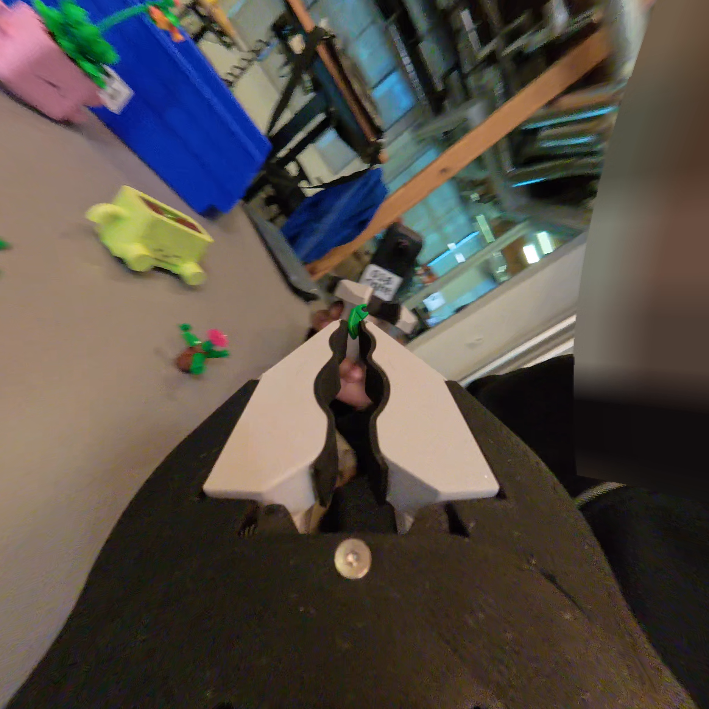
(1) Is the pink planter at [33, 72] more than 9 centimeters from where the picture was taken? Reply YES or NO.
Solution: YES
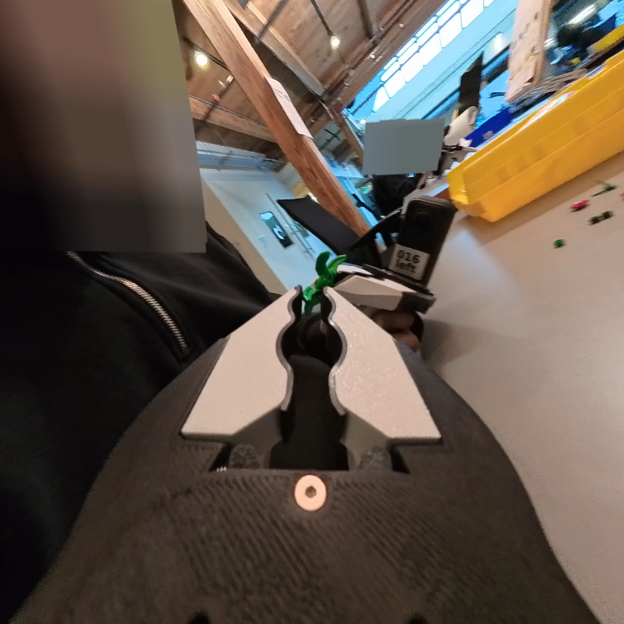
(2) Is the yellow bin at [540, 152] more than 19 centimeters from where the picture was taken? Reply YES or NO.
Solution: YES
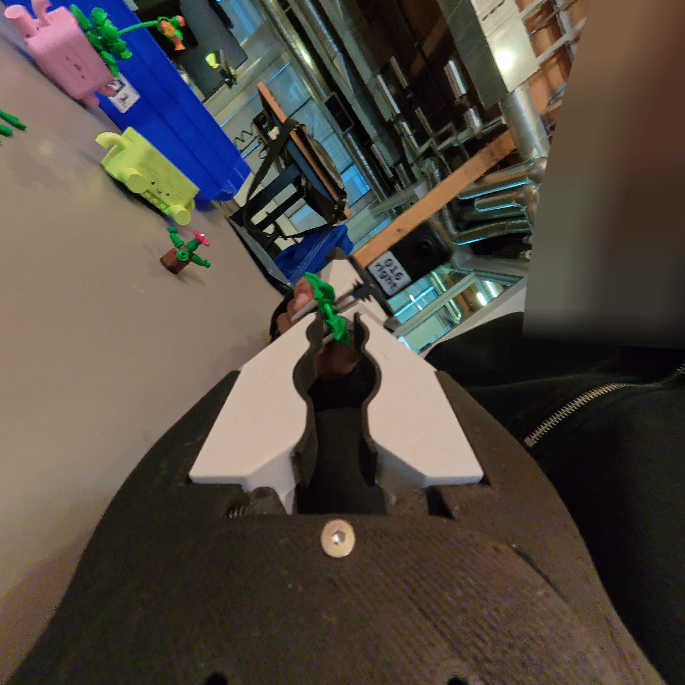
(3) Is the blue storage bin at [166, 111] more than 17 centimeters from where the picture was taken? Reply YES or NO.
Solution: YES
